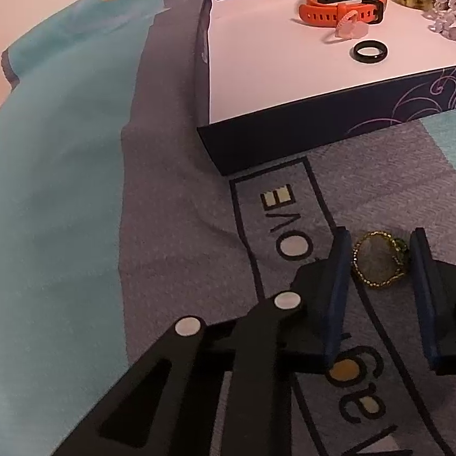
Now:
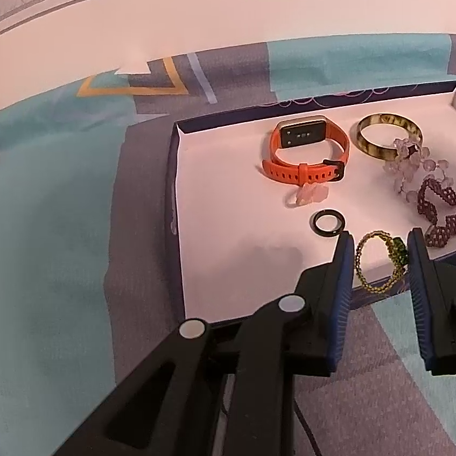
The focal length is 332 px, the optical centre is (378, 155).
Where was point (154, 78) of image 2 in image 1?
out of view
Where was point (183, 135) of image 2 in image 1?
[215, 1]
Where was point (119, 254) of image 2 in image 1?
[142, 107]
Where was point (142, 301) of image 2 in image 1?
[162, 141]
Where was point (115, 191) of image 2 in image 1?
[142, 61]
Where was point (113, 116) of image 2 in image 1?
[140, 14]
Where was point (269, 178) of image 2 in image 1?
[306, 25]
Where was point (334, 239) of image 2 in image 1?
[376, 65]
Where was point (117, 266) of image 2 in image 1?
[138, 117]
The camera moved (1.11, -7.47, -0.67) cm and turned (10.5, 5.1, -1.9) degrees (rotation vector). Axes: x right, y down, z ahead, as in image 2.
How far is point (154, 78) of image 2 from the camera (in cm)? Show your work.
Same point in image 1: out of view, so can't triangulate
Depth by eye ≈ 30.0 cm
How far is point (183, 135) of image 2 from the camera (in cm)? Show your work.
Same point in image 1: (215, 1)
Lens distortion: too large to triangulate
Depth by eye ≈ 25.1 cm
